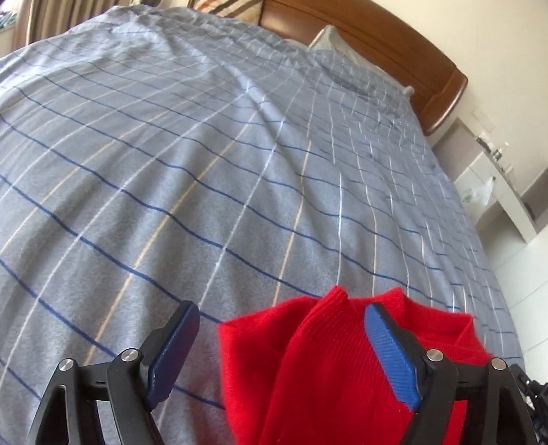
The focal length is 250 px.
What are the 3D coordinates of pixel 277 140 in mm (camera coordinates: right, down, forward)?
(4, -112, 324)

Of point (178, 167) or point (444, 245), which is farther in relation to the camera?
point (444, 245)

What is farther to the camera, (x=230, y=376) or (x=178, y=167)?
(x=178, y=167)

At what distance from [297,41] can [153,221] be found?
1.417m

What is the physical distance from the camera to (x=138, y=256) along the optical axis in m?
0.144

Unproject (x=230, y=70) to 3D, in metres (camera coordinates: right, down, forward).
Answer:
(-0.099, -0.345, 0.478)

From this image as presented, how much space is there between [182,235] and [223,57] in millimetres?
590

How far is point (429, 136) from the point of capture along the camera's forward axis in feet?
4.917

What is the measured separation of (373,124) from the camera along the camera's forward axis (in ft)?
2.283

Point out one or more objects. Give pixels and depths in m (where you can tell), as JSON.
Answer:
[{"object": "pale pillow", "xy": [332, 37], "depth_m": 1.004}, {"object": "red knitted garment", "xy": [323, 392], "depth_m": 0.123}, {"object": "wooden headboard", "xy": [363, 25]}, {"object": "blue checked bedspread", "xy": [203, 152], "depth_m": 0.244}]

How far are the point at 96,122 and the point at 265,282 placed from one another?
0.805 feet

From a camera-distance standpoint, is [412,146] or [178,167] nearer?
[178,167]

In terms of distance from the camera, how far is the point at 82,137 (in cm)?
18.1

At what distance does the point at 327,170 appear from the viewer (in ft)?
1.058

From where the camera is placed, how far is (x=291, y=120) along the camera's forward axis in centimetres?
39.4

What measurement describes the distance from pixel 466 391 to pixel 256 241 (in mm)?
175

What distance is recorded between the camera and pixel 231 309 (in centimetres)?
15.4

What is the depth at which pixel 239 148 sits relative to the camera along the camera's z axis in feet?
0.907
